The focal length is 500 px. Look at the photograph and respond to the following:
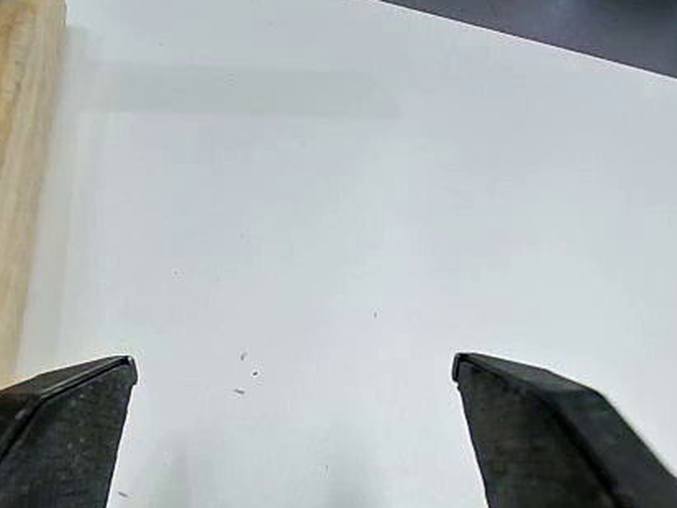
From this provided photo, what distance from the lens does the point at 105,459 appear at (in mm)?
83

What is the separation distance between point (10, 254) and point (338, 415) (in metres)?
0.089

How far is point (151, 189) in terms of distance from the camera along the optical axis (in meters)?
0.160

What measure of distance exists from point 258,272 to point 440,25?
0.231m

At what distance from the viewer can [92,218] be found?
14.4 centimetres

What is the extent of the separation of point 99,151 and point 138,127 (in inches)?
0.78

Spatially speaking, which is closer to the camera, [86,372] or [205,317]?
[86,372]

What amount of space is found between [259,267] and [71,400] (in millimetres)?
83

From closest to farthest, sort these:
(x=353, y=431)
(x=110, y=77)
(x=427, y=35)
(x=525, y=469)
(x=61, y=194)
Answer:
(x=525, y=469) < (x=353, y=431) < (x=61, y=194) < (x=110, y=77) < (x=427, y=35)

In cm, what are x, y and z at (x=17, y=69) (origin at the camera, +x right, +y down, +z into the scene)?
(-8.9, -5.0, 14.2)

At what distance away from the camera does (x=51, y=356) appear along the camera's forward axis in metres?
0.107

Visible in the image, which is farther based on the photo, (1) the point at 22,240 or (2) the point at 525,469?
(1) the point at 22,240

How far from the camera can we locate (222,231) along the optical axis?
0.512ft

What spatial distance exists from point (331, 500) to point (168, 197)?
0.106 metres

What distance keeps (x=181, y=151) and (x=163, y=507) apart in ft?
0.401

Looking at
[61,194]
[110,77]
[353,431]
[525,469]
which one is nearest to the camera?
[525,469]

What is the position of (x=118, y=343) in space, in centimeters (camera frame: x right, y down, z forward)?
(-5.4, 2.2, 11.7)

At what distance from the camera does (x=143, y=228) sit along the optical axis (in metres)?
0.148

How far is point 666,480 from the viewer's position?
0.183 ft

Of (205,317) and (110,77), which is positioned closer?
(205,317)

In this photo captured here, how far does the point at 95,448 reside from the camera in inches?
3.10

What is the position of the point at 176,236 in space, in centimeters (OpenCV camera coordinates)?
(-4.9, -0.5, 14.9)

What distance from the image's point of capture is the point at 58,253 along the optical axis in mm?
131
